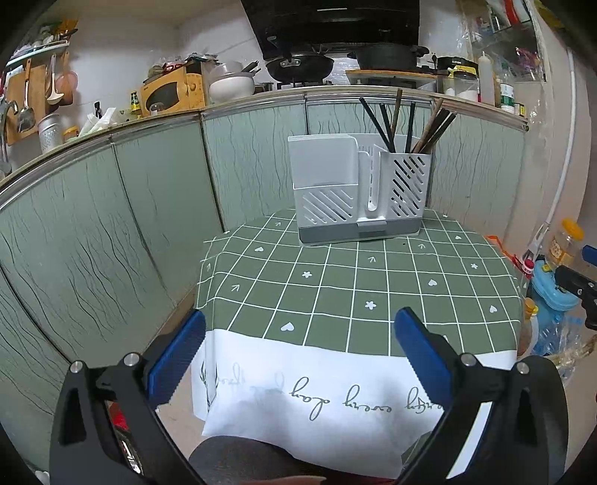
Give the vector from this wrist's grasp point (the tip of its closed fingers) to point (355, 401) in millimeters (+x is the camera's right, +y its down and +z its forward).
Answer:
(54, 111, 49)

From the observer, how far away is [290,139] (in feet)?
1.12

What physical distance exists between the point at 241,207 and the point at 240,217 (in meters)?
0.05

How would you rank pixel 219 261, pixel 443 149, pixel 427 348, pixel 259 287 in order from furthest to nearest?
pixel 443 149 → pixel 219 261 → pixel 259 287 → pixel 427 348

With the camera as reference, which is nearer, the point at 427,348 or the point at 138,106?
the point at 427,348

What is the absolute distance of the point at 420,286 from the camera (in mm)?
297

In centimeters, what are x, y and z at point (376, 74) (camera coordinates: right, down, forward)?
(31.6, -71.3, 69.9)

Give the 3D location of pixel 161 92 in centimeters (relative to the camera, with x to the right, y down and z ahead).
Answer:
(-74.9, -85.0, 86.8)

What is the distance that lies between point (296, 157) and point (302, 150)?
0.62 inches

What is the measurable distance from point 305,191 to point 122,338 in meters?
0.69

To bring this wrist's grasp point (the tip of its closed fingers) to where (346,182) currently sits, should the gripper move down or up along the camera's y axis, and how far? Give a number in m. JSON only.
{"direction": "up", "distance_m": 0.141}

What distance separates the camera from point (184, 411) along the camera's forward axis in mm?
529

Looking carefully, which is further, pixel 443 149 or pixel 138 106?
pixel 138 106

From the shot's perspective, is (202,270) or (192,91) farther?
(192,91)

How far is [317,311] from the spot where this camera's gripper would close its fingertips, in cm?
16.1

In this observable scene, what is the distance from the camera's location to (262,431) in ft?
0.61

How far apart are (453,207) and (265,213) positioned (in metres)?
0.78

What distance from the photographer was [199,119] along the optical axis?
79.1 cm

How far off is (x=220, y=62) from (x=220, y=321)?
159.9 centimetres

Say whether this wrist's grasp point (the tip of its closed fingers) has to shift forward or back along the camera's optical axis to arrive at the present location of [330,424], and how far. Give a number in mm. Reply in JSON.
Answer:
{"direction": "forward", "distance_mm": 33}

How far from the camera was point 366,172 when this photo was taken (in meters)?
0.34

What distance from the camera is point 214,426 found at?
19.2 cm

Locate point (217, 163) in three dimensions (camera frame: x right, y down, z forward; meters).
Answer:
(-0.351, -0.362, 0.894)

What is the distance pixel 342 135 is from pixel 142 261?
0.68m

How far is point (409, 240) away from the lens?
395 mm

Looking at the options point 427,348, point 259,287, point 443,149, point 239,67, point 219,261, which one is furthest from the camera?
point 239,67

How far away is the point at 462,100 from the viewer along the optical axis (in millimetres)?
513
